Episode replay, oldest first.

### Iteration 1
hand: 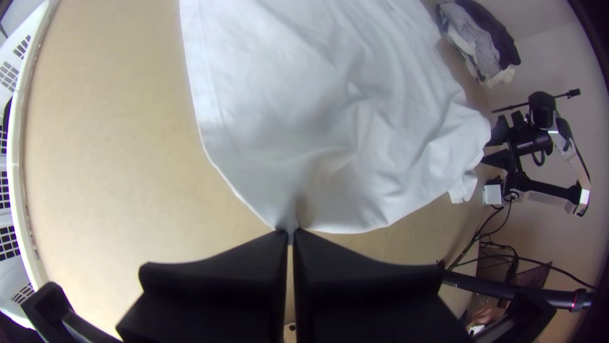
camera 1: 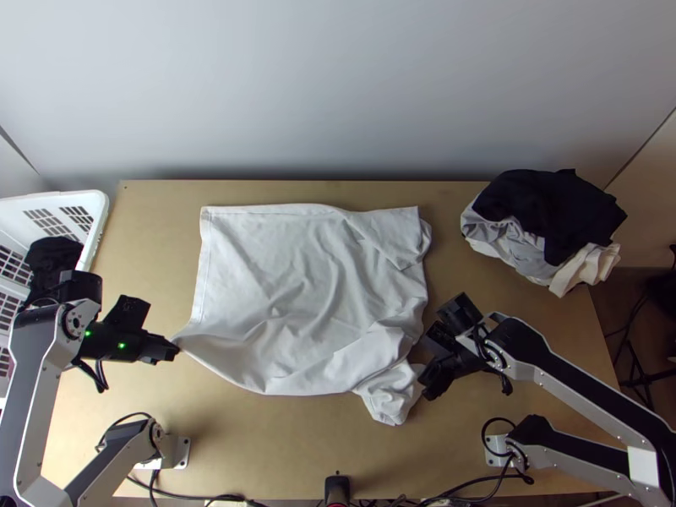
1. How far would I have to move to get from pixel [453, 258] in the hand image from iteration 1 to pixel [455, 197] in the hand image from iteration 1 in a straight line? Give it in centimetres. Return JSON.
{"estimate_cm": 14.0}

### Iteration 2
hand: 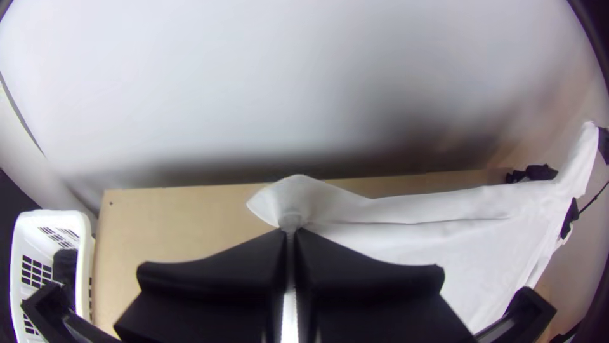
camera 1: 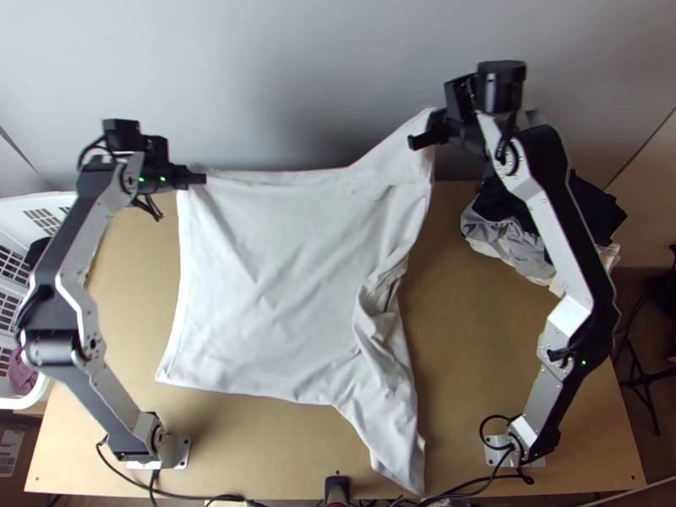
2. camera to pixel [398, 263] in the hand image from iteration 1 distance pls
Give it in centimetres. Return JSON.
{"estimate_cm": 28.8}
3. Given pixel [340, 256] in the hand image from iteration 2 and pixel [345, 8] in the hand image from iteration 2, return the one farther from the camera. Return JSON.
{"estimate": "pixel [345, 8] in the hand image from iteration 2"}

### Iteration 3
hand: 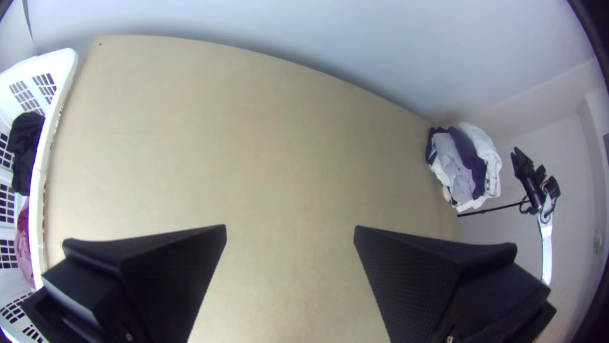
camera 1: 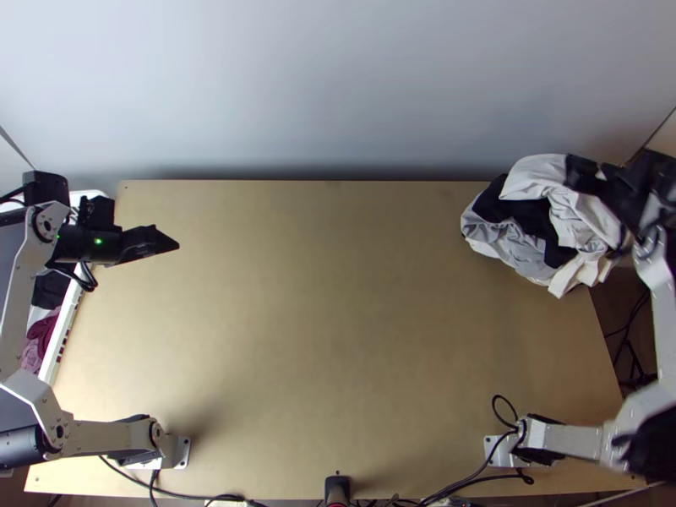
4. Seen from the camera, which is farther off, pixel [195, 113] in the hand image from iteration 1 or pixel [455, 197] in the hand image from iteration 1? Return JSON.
{"estimate": "pixel [455, 197] in the hand image from iteration 1"}
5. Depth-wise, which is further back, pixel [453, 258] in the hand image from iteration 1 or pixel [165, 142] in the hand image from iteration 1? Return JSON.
{"estimate": "pixel [453, 258] in the hand image from iteration 1"}
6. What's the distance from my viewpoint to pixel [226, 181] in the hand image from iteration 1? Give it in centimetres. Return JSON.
{"estimate_cm": 21.4}
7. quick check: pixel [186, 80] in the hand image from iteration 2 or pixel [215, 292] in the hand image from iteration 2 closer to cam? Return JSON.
{"estimate": "pixel [215, 292] in the hand image from iteration 2"}
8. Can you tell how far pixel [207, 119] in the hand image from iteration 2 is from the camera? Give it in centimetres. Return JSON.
{"estimate_cm": 35.7}
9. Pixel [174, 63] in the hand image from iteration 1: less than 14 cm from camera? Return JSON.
{"estimate": false}
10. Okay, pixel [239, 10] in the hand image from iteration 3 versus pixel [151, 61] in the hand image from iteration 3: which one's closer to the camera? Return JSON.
{"estimate": "pixel [151, 61] in the hand image from iteration 3"}
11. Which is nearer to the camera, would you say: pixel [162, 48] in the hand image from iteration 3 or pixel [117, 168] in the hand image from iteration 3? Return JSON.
{"estimate": "pixel [117, 168] in the hand image from iteration 3"}
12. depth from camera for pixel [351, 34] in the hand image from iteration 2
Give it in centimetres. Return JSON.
{"estimate_cm": 25.9}
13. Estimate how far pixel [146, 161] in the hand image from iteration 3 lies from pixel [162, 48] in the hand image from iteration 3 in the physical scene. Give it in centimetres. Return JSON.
{"estimate_cm": 21.8}
